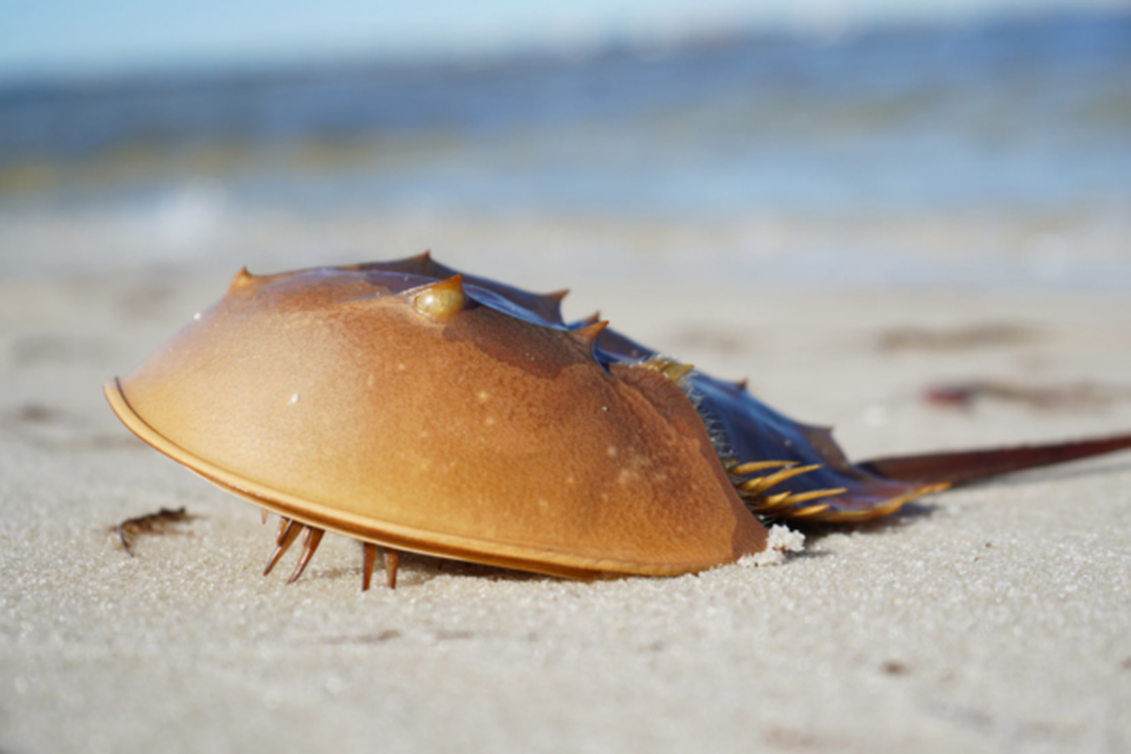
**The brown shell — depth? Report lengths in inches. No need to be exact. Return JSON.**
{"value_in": 13}

